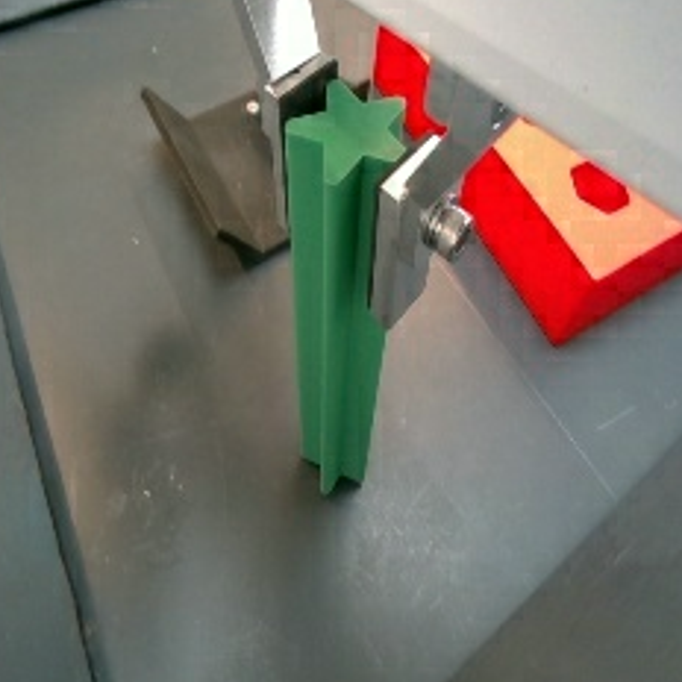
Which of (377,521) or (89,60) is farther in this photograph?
(89,60)

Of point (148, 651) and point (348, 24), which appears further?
point (348, 24)

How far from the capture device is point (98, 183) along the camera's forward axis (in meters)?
0.32

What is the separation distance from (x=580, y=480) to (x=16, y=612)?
0.898 feet

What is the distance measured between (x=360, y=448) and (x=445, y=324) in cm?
10.1

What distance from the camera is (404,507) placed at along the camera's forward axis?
23.9 centimetres

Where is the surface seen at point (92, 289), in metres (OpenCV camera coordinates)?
(-0.157, -0.024, 0.283)

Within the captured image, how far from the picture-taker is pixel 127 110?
35.6 centimetres

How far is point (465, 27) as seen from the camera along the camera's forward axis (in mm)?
74

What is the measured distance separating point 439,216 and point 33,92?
0.39m

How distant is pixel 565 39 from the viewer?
0.214ft

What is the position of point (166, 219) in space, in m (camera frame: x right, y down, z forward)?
(-0.120, -0.063, 0.311)

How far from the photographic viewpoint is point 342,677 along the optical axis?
205 millimetres

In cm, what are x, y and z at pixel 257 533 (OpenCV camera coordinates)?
(-4.2, 7.2, 22.8)

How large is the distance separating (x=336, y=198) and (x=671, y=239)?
244mm

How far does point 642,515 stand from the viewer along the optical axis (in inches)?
8.95

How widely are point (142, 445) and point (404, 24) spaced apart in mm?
217

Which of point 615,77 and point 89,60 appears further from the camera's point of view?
point 89,60

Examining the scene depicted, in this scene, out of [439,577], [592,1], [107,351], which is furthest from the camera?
[107,351]

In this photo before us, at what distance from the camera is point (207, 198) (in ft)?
0.90

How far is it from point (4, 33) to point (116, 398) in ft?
1.03

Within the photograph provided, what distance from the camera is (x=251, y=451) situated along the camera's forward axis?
24.6 centimetres

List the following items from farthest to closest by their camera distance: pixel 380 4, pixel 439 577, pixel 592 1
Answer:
pixel 439 577 → pixel 380 4 → pixel 592 1
